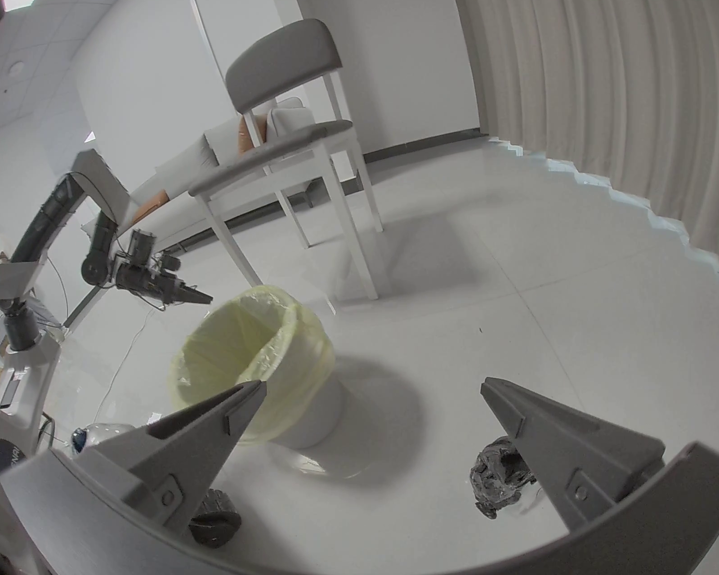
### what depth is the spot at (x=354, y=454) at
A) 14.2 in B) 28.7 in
A

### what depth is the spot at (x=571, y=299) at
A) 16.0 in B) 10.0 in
A

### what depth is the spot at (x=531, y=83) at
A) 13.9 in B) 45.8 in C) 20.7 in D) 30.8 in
D

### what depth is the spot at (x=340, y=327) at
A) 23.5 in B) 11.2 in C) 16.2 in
A

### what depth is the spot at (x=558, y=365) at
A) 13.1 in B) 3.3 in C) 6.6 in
A

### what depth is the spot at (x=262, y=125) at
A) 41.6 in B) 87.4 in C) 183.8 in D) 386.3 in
A

